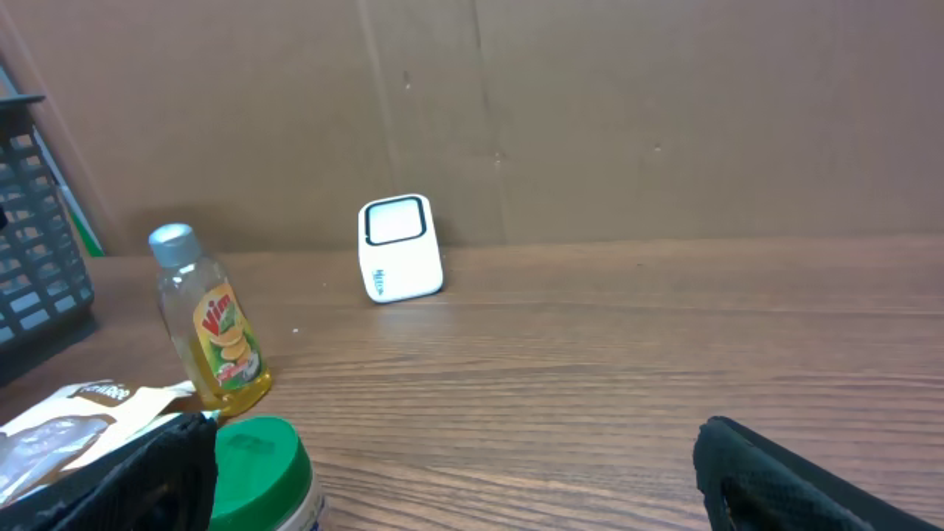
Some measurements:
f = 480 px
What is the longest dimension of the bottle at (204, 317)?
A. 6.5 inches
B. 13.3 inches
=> A
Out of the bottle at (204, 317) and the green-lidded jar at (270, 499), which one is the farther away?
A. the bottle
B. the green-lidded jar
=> A
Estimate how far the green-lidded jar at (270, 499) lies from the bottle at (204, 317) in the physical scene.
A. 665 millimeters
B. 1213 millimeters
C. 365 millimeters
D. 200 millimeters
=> D
